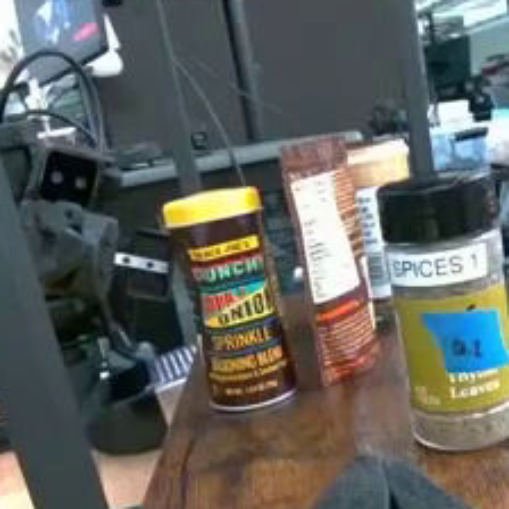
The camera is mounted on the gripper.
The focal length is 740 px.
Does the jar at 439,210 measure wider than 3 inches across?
no
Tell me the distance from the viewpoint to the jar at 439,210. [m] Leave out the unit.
0.249
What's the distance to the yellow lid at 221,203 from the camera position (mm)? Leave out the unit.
346
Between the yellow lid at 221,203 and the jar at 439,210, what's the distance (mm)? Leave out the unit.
132
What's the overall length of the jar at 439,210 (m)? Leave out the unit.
0.098
